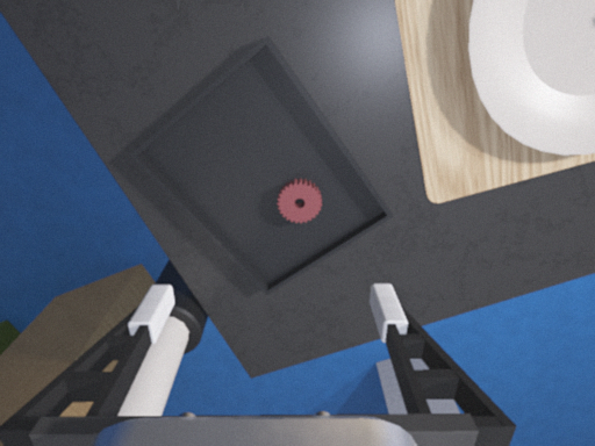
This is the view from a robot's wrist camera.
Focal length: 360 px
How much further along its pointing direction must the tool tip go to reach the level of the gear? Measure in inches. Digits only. 9.3
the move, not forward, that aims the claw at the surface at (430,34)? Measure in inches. 5.5 right / 4.7 up
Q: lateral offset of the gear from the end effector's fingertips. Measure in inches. 0.8 right
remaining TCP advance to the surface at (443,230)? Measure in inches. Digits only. 10.0
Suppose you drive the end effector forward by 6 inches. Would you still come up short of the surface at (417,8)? Yep.
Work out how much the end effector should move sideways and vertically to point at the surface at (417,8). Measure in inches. 4.9 right / 5.5 up
